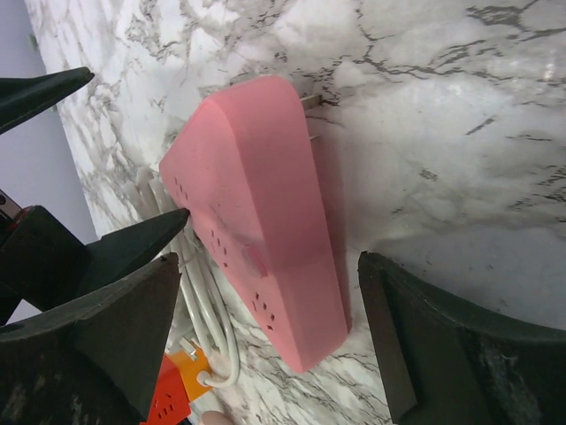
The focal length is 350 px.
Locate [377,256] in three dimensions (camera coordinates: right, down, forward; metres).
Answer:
(0.036, 0.016, 0.136)

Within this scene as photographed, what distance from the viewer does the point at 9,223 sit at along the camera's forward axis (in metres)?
0.192

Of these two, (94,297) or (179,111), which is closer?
(94,297)

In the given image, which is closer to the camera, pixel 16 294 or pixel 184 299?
pixel 16 294

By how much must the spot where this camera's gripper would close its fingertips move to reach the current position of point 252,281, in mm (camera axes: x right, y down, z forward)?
(-10, 12, 16)

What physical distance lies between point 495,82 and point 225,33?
13.8 centimetres

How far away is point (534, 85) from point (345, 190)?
7.7 cm

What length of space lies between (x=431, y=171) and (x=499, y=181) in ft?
0.071

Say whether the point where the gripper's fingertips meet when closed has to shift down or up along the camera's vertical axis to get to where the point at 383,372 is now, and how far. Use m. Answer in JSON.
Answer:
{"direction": "down", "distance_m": 0.035}

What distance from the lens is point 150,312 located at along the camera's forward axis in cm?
11.6

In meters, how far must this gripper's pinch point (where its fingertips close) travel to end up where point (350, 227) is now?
0.038

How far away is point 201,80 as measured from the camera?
8.41 inches

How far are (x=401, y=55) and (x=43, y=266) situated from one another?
0.211 m

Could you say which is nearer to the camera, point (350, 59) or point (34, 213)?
point (350, 59)

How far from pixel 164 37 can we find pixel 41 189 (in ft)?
1.850

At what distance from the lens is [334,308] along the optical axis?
16.2 cm

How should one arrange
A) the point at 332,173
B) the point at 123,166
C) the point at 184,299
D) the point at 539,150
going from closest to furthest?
1. the point at 539,150
2. the point at 332,173
3. the point at 184,299
4. the point at 123,166

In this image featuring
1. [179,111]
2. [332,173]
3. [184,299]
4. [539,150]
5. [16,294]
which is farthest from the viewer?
[184,299]

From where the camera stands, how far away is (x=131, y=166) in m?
0.374

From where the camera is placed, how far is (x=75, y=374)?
0.248 feet

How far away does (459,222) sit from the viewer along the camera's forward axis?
0.117 metres

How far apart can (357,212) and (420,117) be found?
0.159 feet

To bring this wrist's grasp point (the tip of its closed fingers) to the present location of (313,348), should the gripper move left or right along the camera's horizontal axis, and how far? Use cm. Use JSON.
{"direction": "right", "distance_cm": 1.9}

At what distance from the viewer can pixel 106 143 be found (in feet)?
1.375

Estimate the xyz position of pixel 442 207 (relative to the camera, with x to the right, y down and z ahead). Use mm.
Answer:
(54, -3, 120)

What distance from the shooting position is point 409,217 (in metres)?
0.131

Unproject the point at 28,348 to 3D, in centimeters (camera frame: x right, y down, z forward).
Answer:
(-4.7, 2.4, 6.2)
